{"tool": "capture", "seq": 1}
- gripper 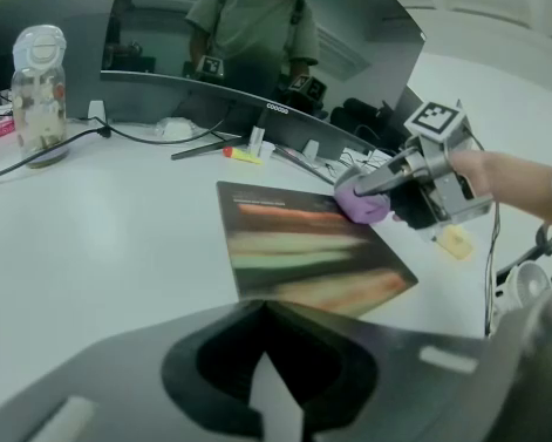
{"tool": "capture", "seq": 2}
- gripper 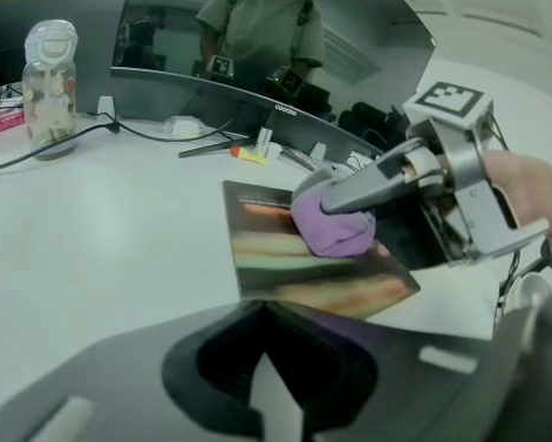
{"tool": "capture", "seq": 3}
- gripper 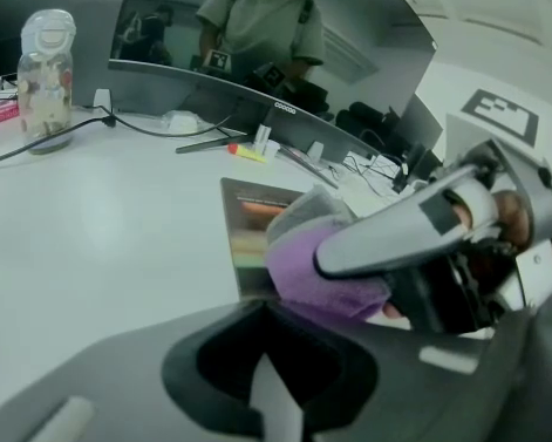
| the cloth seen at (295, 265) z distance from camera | 0.110 m |
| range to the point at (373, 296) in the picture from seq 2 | 0.163 m |
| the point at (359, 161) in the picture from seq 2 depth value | 0.728 m |
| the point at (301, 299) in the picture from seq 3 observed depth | 0.105 m |
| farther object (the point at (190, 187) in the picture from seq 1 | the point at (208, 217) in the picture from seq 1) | The point at (190, 187) in the picture from seq 1 |
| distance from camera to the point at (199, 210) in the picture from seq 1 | 0.173 m |
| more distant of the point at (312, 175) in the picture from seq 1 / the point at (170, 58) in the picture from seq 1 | The point at (312, 175) in the picture from seq 1 |
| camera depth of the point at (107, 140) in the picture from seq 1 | 0.220 m |
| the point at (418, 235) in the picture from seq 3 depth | 0.073 m |
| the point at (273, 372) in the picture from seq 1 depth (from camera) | 0.100 m |
